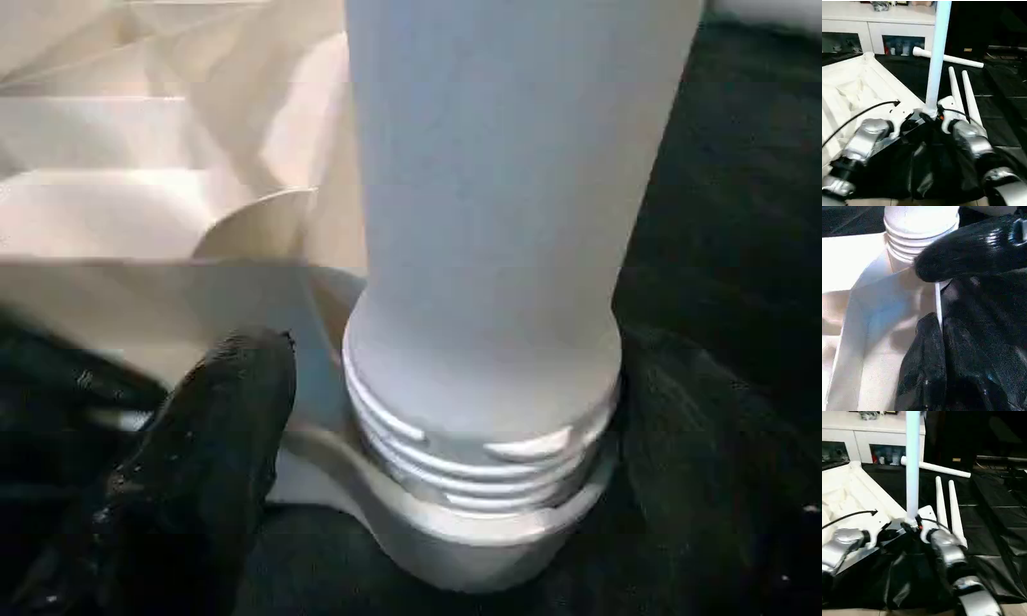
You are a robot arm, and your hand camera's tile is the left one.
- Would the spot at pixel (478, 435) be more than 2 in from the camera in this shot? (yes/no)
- Yes
